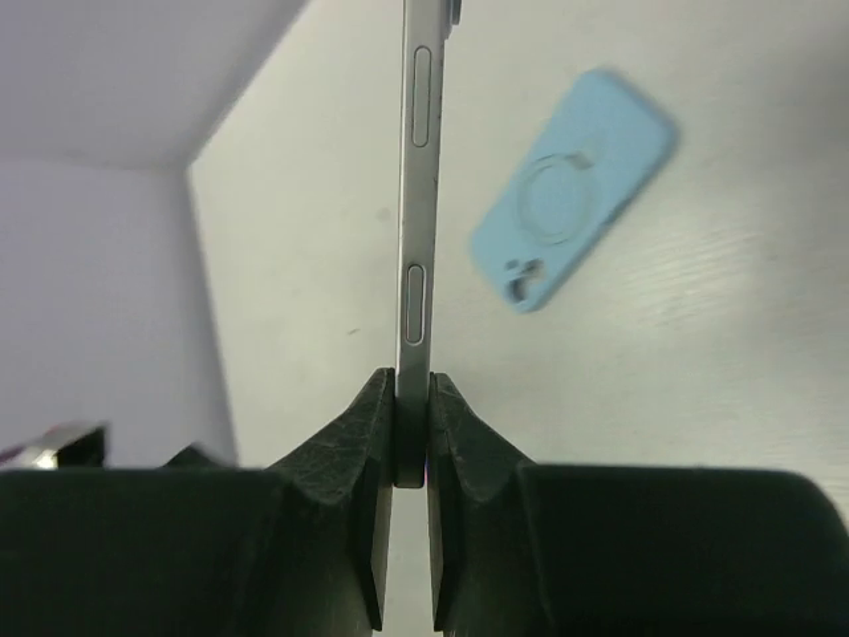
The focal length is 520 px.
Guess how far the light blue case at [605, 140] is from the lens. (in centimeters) 31.2
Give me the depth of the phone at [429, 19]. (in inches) 4.0
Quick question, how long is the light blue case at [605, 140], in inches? 6.0
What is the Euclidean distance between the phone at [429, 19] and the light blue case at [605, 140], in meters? 0.241
